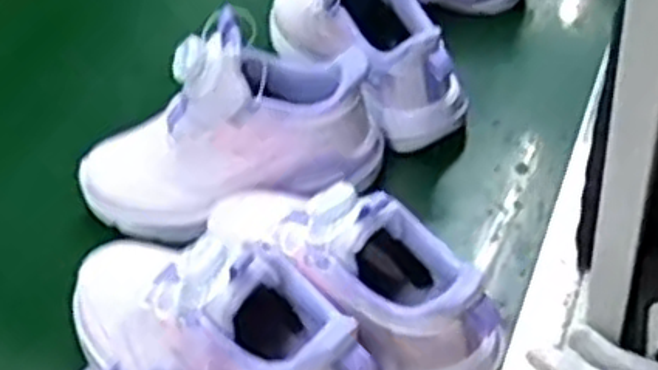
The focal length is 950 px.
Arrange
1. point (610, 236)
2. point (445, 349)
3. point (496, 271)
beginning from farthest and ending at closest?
point (496, 271) → point (445, 349) → point (610, 236)

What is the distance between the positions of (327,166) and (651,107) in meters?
0.28

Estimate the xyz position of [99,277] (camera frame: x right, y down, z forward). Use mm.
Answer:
(-137, 55, 579)

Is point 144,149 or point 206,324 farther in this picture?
point 144,149

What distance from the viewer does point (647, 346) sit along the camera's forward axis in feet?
1.63

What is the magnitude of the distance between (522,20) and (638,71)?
0.44 metres

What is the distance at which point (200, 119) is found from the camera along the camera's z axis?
621 millimetres

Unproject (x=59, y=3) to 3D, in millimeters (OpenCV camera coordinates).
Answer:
(-237, -160, 839)

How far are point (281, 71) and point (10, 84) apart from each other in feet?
0.92

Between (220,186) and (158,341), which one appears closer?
(158,341)

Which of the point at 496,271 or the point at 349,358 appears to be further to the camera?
the point at 496,271

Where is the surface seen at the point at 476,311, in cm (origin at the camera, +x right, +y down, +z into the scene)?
(7.6, 6.5, 48.7)

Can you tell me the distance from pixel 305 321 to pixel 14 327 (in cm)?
23.7

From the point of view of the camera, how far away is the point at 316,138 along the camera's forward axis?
62.0 cm

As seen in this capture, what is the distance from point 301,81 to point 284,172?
0.212 ft

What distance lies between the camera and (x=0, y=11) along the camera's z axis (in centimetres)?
81.9

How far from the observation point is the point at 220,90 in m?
0.60

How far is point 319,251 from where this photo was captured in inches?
20.23

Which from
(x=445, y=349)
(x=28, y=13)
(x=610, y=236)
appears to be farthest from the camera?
(x=28, y=13)

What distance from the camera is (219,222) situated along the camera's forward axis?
0.60 meters

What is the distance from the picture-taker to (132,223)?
643 millimetres

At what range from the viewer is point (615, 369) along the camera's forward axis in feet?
1.58

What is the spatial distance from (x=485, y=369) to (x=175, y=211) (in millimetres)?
236
